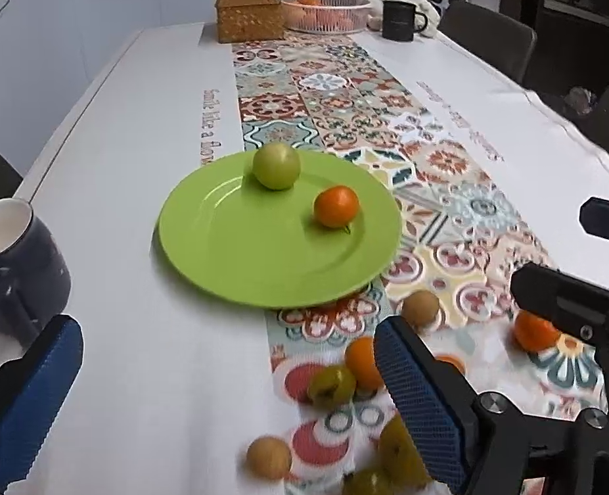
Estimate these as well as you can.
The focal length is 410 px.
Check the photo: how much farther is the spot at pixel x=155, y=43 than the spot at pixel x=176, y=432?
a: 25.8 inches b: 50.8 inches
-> a
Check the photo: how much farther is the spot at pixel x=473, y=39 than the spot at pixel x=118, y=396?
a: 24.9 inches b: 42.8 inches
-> a
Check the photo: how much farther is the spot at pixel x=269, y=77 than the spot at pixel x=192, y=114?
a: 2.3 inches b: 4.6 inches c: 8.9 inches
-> b
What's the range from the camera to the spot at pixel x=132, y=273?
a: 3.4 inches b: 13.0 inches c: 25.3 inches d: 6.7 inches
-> b
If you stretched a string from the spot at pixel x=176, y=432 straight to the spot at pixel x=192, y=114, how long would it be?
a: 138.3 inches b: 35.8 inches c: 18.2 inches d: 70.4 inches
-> c
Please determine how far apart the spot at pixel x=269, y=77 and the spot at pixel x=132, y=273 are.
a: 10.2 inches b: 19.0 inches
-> b
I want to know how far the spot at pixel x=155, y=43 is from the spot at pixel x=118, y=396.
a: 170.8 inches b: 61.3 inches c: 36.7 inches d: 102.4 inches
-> c
